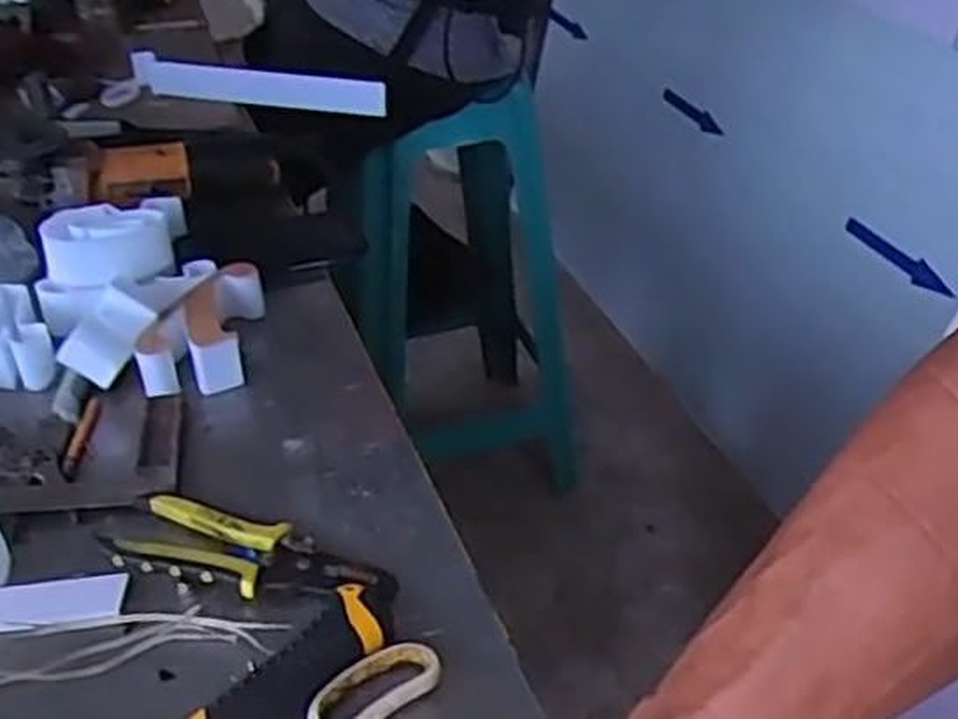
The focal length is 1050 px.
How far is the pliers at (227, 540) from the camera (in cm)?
61.8
